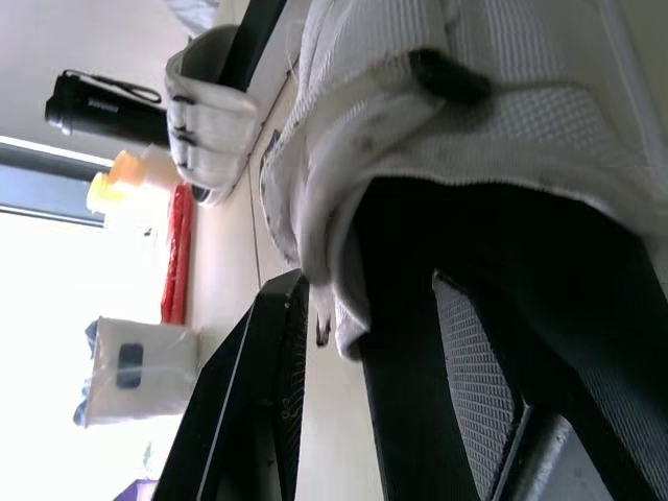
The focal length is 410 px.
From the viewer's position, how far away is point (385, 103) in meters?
0.075

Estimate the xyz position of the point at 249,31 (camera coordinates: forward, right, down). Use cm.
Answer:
(31.2, -6.5, -16.8)

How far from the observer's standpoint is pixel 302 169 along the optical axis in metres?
0.094

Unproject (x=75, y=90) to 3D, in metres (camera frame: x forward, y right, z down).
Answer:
(0.575, -0.367, -0.228)

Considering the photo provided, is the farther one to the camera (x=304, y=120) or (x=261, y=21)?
(x=261, y=21)

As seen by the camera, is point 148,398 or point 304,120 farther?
point 148,398

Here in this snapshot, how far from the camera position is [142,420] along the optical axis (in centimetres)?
36.2

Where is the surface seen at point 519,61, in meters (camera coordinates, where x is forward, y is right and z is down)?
(0.076, 0.035, -0.036)

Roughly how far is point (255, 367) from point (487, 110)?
2.38 inches

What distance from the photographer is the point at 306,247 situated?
0.310 feet

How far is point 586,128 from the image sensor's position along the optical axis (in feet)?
0.238

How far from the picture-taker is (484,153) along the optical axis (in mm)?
72

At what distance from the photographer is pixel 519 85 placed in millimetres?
75

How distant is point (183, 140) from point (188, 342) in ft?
0.641

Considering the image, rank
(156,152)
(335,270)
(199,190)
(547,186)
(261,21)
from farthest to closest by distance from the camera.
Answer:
(156,152)
(199,190)
(261,21)
(335,270)
(547,186)

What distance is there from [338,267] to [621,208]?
6.0 centimetres

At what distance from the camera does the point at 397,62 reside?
7.4 centimetres

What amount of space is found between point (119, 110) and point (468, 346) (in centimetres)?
66.4

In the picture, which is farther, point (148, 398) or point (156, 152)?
point (156, 152)

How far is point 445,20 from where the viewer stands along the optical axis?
78 mm

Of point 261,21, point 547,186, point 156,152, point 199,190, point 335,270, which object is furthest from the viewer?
point 156,152

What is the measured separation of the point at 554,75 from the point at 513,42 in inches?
0.40

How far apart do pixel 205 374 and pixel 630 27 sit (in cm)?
13.3
